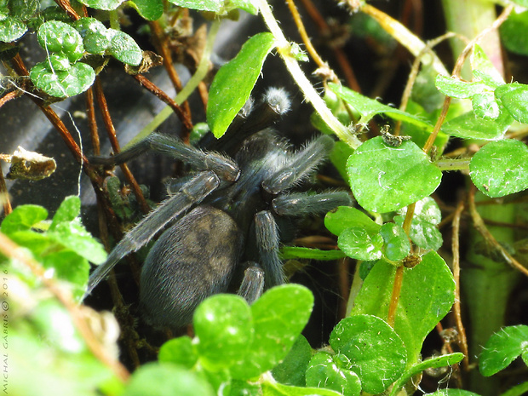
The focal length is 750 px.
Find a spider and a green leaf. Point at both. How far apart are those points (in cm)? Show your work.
Spider: at (222, 214), depth ≈ 5.6 cm
Green leaf: at (412, 298), depth ≈ 5.0 cm
Gap in the image plane ≈ 1.4 cm
Depth gap = 5.6 - 5.0 = 0.6 cm
Distance = sqrt(gap in the image plane^2 + depth gap^2) = sqrt(1.4^2 + 0.6^2) = 1.5 cm
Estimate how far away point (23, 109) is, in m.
0.057
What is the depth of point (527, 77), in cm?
7.2
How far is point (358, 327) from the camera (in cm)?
4.8
